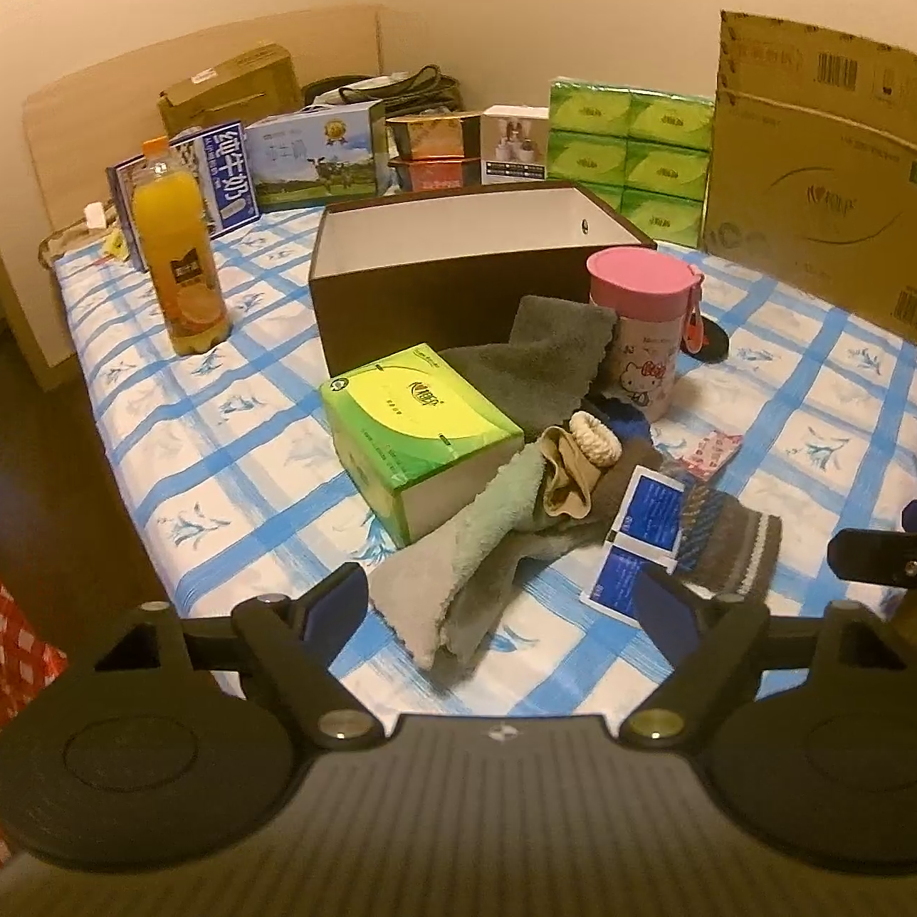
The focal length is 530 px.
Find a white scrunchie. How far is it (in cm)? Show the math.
Pixel: (599, 437)
Opposite edges: (571, 416), (616, 461)
Span in the image = √((616 - 571)² + (461 - 416)²) = 64 px
True span ≈ 4.6 cm
Depth = focal length × true span / span in the image = 530 × 4.6 / 64 = 38.1 cm
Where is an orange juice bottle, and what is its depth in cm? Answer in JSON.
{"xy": [182, 263], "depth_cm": 51.5}
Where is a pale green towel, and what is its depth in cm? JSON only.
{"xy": [460, 554], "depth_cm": 28.5}
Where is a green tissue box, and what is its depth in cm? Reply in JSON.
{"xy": [421, 426], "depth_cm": 34.7}
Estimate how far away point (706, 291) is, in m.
0.665
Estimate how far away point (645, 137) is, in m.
0.706
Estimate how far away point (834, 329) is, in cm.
59.8
